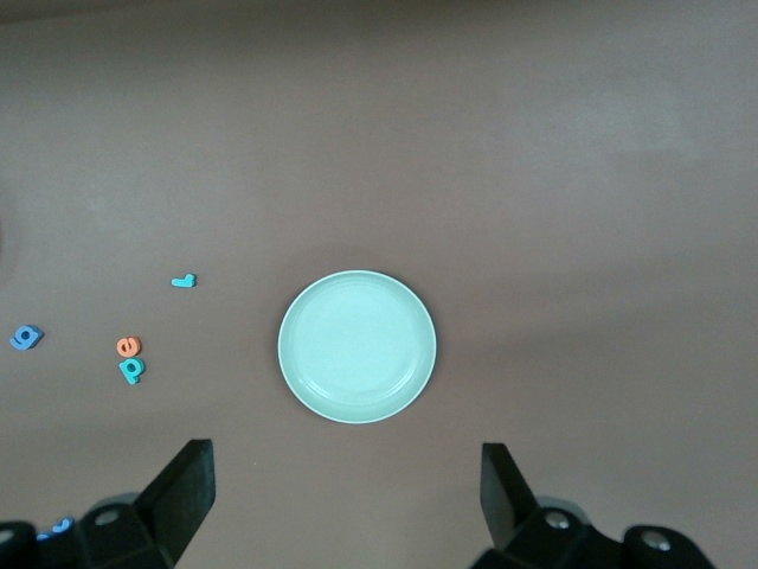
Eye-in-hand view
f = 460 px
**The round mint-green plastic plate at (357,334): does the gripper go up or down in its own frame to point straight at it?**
down

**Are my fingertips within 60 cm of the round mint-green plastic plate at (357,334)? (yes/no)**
yes

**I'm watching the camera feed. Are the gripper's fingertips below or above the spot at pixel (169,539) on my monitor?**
above

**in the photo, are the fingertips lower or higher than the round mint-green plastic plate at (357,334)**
lower

